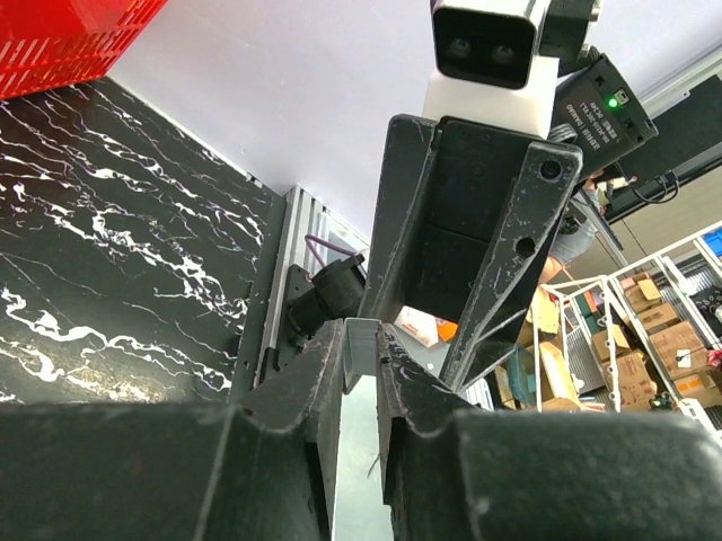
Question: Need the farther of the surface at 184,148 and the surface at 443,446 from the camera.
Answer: the surface at 184,148

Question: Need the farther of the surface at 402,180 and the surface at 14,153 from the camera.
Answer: the surface at 14,153

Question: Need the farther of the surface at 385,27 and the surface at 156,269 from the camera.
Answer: the surface at 385,27

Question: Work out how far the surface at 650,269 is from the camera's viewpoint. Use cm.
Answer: ~385.5 cm

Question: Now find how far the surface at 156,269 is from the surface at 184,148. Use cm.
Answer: ~24.6 cm

